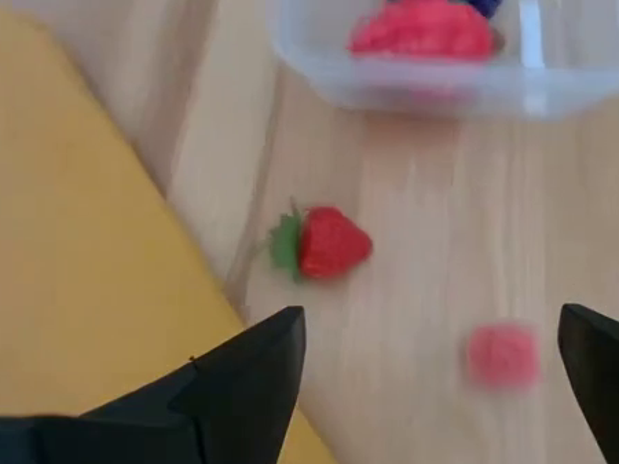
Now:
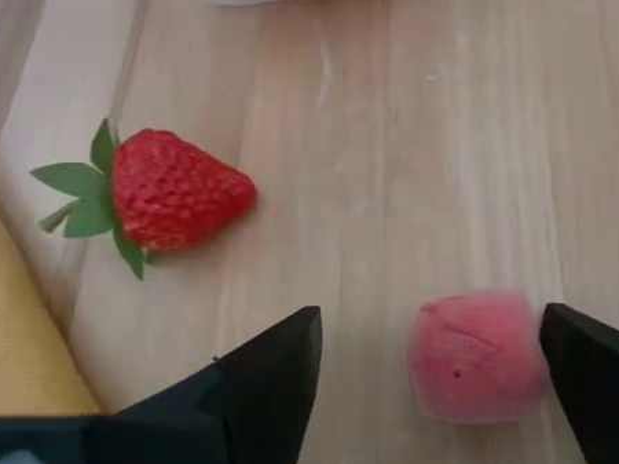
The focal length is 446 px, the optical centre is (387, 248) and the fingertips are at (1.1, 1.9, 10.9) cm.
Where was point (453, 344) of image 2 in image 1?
[501, 352]
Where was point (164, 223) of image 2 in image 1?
[331, 265]
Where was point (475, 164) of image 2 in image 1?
[502, 242]
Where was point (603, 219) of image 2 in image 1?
[570, 285]
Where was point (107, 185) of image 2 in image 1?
[296, 236]
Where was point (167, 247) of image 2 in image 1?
[323, 276]
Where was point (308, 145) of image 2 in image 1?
[401, 218]
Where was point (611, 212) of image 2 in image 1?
[574, 282]
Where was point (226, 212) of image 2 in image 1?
[357, 259]
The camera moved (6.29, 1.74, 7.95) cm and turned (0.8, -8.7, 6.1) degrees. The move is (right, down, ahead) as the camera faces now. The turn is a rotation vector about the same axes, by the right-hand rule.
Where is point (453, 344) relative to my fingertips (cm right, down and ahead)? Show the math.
Match in image 1: (501, 352)
Lens distortion: small
With the camera's turn undone = (501, 352) rotated by (-0.8, 8.7, -6.1) degrees = (589, 347)
Parallax in x = 589 − 453 = 136 px
Pixels from centre = 589 − 387 = 202 px
Depth = (focal length × move right − pixels from centre × move ahead) ÷ parallax = (446 × 6.29 − 202 × 7.95) ÷ 136 = (2805.34 − 1605.9) ÷ 136 = 1199.44 ÷ 136 = 8.8 cm
Right of the camera = (x − centre x) × depth ÷ focal length = (453 − 387) × 8.8 ÷ 446 = 1.3 cm
Down from the camera = (y − centre y) × depth ÷ focal length = (344 − 248) × 8.8 ÷ 446 = 1.9 cm
Offset = (right, down, depth) − fingertips = (1.3, 1.9, 8.8) − (1.1, 1.9, 10.9) = (0.2, 0.0, -2.1) cm
If I closed now, would that point be between the fingertips? yes
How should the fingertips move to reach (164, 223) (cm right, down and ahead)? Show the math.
Match in image 1: (331, 265)
Lens distortion: small
With the camera's turn undone = (331, 265) rotated by (-0.8, 8.7, -6.1) degrees = (401, 273)
Parallax in x = 401 − 164 = 237 px
Pixels from centre = 401 − 387 = 14 px
Depth = (focal length × move right − pixels from centre × move ahead) ÷ parallax = (446 × 6.29 − 14 × 7.95) ÷ 237 = (2805.34 − 111.3) ÷ 237 = 2694.04 ÷ 237 = 11.4 cm
Right of the camera = (x − centre x) × depth ÷ focal length = (164 − 387) × 11.4 ÷ 446 = -5.7 cm
Down from the camera = (y − centre y) × depth ÷ focal length = (223 − 248) × 11.4 ÷ 446 = -0.6 cm
Offset = (right, down, depth) − fingertips = (-5.7, -0.6, 11.4) − (1.1, 1.9, 10.9) = (-6.8, -2.5, 0.5) cm
If I closed now, would that point be between the fingertips? no
